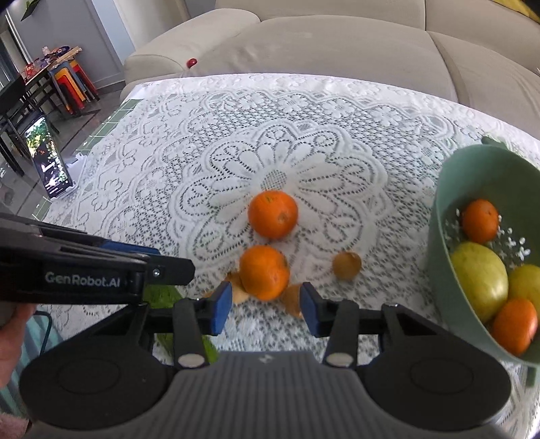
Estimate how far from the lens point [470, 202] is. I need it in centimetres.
20.4
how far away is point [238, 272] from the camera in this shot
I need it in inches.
8.5
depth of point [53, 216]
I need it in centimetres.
36.6
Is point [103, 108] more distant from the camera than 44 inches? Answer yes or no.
yes
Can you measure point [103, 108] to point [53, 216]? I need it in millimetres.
2093
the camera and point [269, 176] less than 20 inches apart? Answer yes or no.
yes
